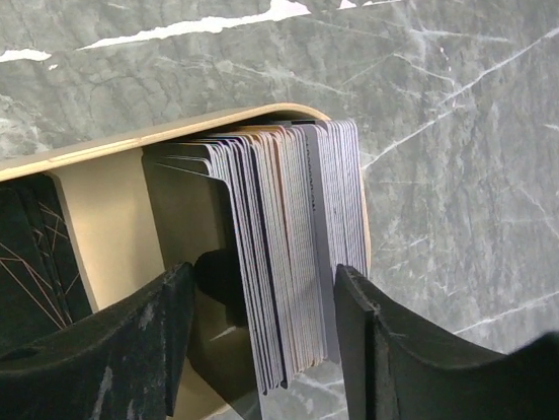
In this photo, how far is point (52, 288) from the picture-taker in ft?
0.49

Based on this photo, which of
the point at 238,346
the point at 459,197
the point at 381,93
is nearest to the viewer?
the point at 238,346

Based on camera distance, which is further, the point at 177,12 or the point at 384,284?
the point at 384,284

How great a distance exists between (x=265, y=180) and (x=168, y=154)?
0.118 ft

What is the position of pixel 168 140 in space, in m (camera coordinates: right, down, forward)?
(-0.037, -0.023, 0.145)

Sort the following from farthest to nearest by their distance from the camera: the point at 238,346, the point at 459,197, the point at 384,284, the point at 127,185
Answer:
the point at 459,197 → the point at 384,284 → the point at 127,185 → the point at 238,346

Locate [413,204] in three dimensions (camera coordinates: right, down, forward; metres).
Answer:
(0.081, -0.003, 0.265)

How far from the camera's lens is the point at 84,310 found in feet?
0.51

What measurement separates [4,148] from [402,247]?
20.9 centimetres

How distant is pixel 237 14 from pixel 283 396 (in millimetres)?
187

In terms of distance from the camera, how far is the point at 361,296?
4.15 inches

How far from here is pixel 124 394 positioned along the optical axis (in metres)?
0.08

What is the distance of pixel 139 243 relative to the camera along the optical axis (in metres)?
0.17

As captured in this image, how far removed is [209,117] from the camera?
149 mm

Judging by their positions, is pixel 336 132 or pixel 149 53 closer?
pixel 336 132

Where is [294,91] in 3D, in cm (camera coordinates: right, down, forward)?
(0.7, -5.5, 20.6)

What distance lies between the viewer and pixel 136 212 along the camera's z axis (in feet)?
0.54

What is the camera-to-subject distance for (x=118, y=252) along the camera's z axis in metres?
0.17

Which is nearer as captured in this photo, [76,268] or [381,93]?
[76,268]

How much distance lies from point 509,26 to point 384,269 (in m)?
0.18

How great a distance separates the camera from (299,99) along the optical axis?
8.19 inches

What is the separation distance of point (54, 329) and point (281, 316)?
0.08m

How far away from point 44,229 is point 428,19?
0.22 metres
